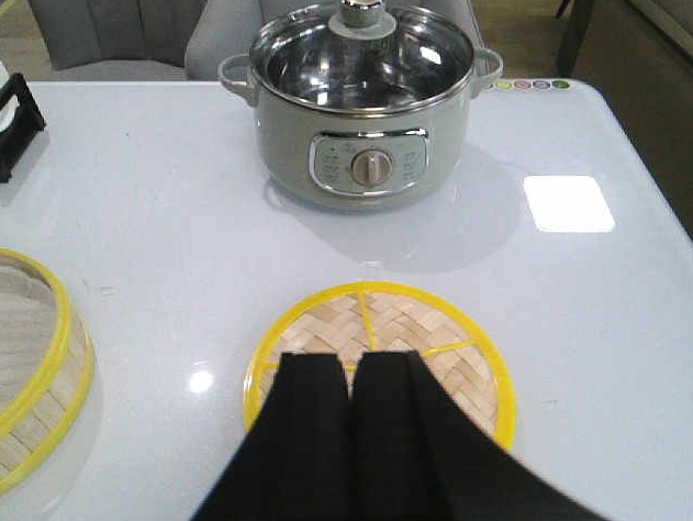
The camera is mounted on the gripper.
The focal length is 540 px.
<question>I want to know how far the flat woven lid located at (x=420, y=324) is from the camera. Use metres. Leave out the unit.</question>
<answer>0.483</answer>
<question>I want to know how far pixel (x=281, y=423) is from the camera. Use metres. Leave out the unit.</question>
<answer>0.091</answer>
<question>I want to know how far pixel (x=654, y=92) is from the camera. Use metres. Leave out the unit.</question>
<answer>1.289</answer>
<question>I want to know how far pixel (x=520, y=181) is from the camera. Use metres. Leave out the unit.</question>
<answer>0.660</answer>
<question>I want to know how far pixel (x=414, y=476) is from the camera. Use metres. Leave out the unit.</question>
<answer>0.082</answer>
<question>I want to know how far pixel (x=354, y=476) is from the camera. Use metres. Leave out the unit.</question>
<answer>0.082</answer>
